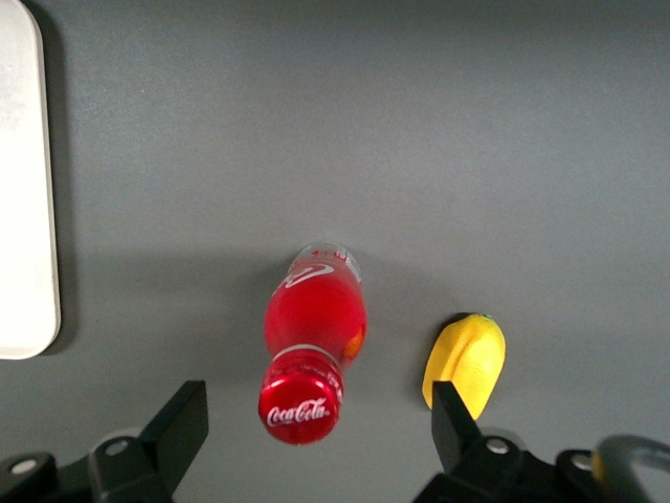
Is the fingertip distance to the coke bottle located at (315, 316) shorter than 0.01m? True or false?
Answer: False.
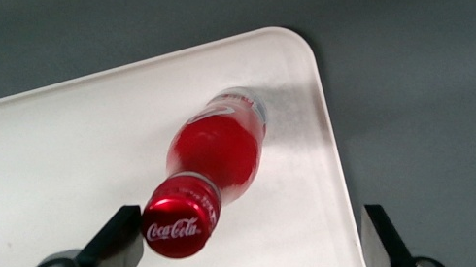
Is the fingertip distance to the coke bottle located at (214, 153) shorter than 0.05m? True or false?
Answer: True.
